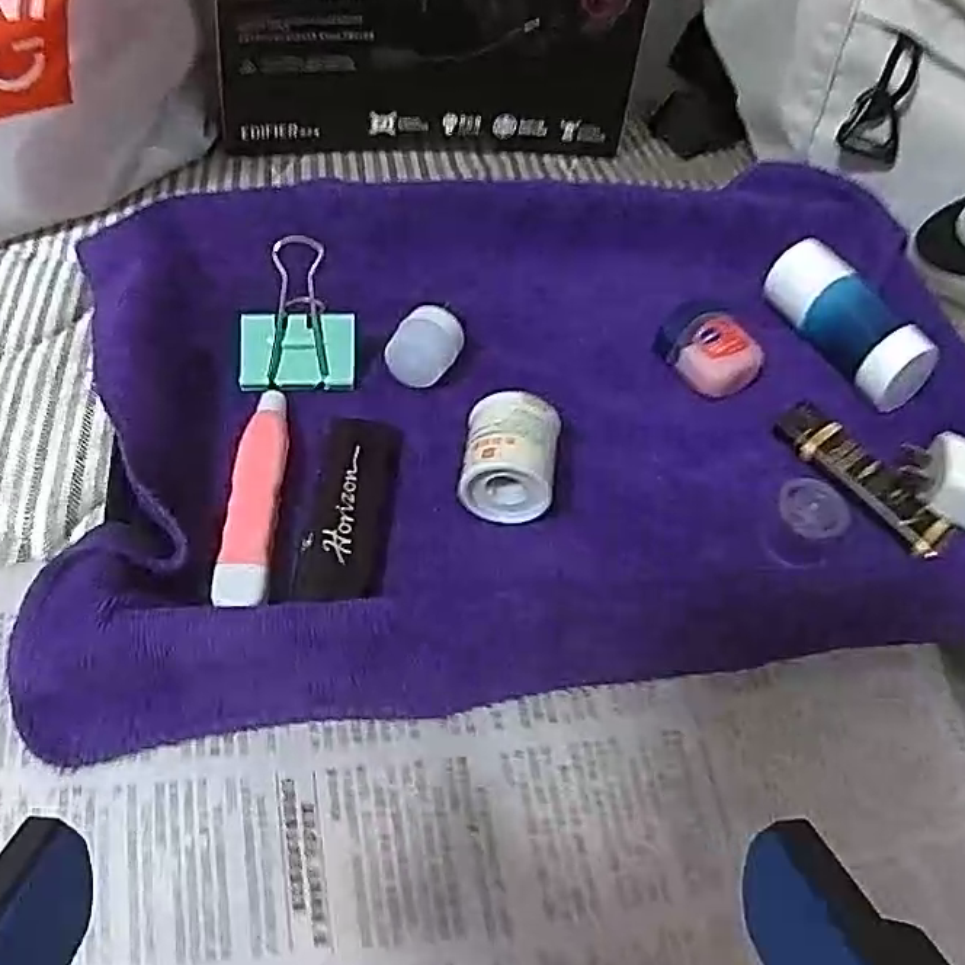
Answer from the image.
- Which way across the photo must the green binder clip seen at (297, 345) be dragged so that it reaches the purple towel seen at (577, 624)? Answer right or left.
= right
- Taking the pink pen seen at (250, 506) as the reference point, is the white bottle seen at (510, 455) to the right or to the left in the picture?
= right
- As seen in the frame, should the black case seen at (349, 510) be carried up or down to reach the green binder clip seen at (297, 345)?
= up
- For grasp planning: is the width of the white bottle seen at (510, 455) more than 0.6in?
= yes
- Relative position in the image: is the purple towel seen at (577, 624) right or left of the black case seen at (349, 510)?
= right
